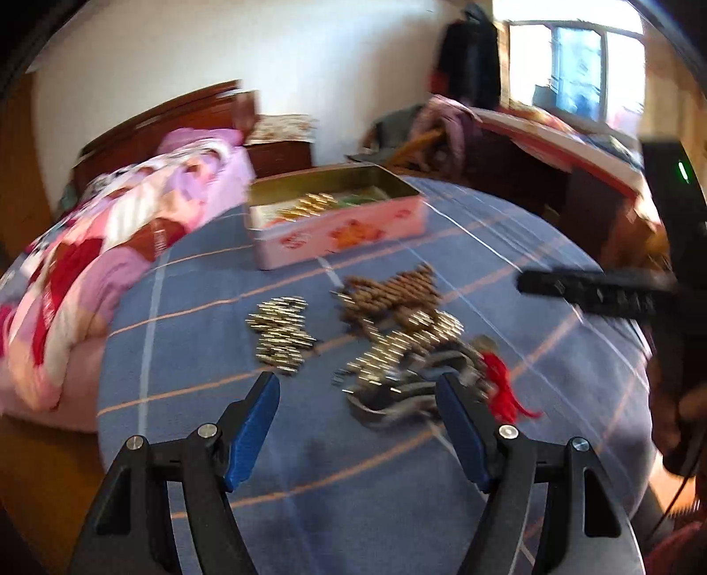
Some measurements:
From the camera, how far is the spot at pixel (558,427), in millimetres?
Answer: I'd estimate 128 mm.
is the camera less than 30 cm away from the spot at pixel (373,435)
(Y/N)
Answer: Y
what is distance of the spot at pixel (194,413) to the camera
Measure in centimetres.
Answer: Close to 15 cm.
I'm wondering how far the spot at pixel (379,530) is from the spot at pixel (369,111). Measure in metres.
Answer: 2.74 m
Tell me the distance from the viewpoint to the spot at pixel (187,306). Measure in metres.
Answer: Approximately 0.22 m.
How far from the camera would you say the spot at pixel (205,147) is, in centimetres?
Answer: The depth is 125 cm.
